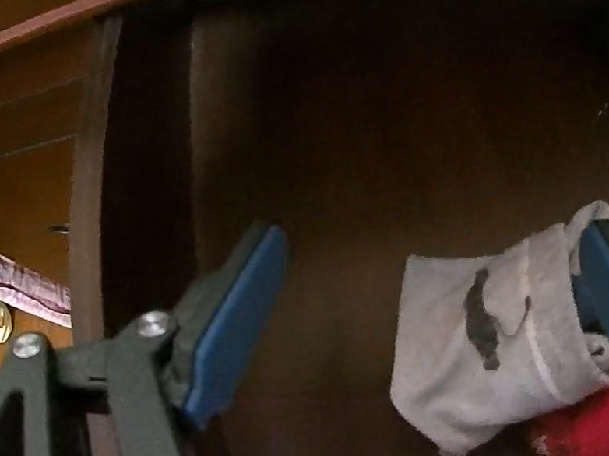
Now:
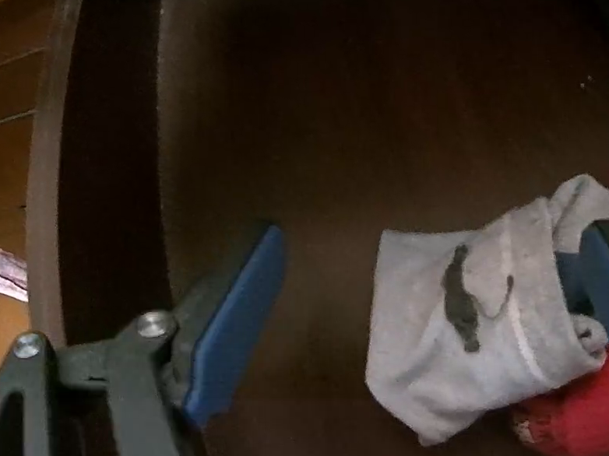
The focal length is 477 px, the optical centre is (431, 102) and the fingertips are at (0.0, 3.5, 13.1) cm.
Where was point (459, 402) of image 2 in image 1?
[479, 417]
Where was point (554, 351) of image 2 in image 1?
[567, 367]
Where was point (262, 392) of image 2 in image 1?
[291, 412]
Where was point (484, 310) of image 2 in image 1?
[503, 329]
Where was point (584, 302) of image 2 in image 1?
[595, 322]
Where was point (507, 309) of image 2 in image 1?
[524, 329]
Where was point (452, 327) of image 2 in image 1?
[472, 347]
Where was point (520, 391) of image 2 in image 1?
[536, 406]
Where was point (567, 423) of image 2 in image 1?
[581, 438]
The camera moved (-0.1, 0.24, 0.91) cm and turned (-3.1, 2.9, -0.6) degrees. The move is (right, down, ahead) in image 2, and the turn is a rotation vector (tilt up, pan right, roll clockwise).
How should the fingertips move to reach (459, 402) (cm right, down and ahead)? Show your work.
In image 1: (479, 417)
Lens distortion: too large to triangulate
Depth by eye ≈ 12.3 cm
Right of the camera ≈ 0.9 cm
Down from the camera ≈ 9.0 cm
From the fingertips = (right, down, depth) - fingertips = (0.9, 9.0, 12.3) - (0.0, 3.5, 13.1) = (0.9, 5.5, -0.8) cm
Is that point where the fingertips would close? no
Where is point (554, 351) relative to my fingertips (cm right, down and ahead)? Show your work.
In image 1: (567, 367)
Lens distortion: too large to triangulate
Depth by eye ≈ 11.5 cm
Right of the camera ≈ 3.4 cm
Down from the camera ≈ 6.8 cm
From the fingertips = (right, down, depth) - fingertips = (3.4, 6.8, 11.5) - (0.0, 3.5, 13.1) = (3.4, 3.3, -1.6) cm
Is that point where the fingertips would close? no
